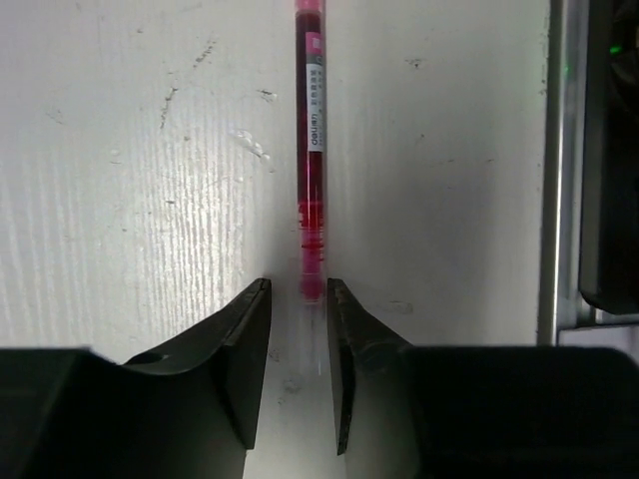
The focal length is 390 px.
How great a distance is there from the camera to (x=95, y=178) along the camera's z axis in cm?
14.4

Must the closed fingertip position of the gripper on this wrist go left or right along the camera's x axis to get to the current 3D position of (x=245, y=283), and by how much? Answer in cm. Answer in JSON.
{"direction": "left", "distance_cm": 2.0}

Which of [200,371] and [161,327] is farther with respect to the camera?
[161,327]

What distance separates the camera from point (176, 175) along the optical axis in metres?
0.14

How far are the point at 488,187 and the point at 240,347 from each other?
0.11m

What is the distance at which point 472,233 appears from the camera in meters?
0.15

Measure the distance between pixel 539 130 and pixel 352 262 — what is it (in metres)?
0.09

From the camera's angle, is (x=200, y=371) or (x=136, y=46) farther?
(x=136, y=46)

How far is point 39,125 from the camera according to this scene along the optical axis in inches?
5.54

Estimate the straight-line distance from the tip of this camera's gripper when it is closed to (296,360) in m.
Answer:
0.03

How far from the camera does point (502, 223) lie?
0.15 m

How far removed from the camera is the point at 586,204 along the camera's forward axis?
14.4 cm

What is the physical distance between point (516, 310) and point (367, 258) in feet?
0.21

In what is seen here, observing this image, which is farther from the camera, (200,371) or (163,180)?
(163,180)

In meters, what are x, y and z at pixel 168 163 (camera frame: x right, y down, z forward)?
(-0.053, -0.029, 0.144)

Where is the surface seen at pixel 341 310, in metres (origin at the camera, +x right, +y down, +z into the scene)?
(0.008, 0.018, 0.105)

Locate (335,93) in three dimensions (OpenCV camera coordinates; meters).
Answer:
(0.009, -0.054, 0.142)

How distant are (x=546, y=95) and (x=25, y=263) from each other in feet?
0.67

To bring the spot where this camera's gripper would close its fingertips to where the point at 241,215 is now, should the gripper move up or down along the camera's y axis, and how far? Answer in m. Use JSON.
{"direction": "up", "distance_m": 0.027}

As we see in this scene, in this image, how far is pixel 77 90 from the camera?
0.458ft

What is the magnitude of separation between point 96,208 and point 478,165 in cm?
14.4

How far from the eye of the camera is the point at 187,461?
0.06 m

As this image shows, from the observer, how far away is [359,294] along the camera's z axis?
0.496 feet

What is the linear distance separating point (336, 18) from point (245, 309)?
0.11m

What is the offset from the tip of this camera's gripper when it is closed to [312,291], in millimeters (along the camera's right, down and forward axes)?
(5, 2, 1)
